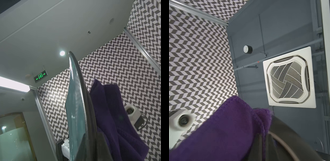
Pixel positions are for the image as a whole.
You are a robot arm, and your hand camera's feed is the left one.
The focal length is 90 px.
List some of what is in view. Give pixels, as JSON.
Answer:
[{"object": "plate", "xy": [76, 105]}, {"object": "purple cloth", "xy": [112, 119]}]

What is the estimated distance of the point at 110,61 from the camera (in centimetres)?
78.7

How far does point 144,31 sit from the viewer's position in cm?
63.4

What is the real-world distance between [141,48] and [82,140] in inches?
34.40

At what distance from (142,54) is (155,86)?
26.7cm

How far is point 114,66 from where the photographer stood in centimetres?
76.6

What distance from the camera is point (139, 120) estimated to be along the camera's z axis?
7.77 inches

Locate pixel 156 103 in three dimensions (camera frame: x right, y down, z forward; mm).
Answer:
(555, 159, 621)

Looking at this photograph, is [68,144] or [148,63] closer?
[68,144]

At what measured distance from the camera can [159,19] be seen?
49.6cm

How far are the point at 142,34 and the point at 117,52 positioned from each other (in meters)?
0.208

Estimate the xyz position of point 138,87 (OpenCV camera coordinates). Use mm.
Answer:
(455, 52, 677)

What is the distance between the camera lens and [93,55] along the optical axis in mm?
838

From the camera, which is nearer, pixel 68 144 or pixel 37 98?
pixel 68 144

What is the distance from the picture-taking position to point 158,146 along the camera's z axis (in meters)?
0.554

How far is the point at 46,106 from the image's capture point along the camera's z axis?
0.804 m

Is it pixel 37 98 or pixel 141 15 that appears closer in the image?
pixel 141 15

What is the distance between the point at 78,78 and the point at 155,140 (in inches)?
31.12
